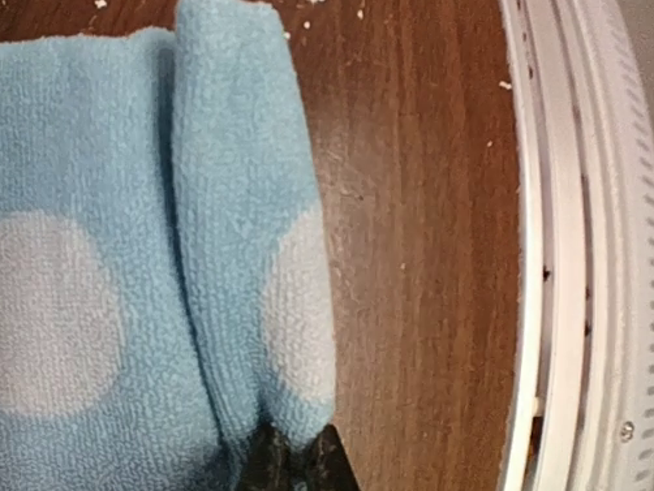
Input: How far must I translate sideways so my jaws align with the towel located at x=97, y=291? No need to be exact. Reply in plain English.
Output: My estimate is 41 mm left.
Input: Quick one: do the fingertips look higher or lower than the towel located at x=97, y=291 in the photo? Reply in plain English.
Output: In the photo, the fingertips appear lower than the towel located at x=97, y=291.
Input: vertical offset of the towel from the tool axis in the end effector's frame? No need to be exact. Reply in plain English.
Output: Approximately 39 mm up.
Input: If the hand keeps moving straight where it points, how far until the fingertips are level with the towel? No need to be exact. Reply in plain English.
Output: 6 mm more.
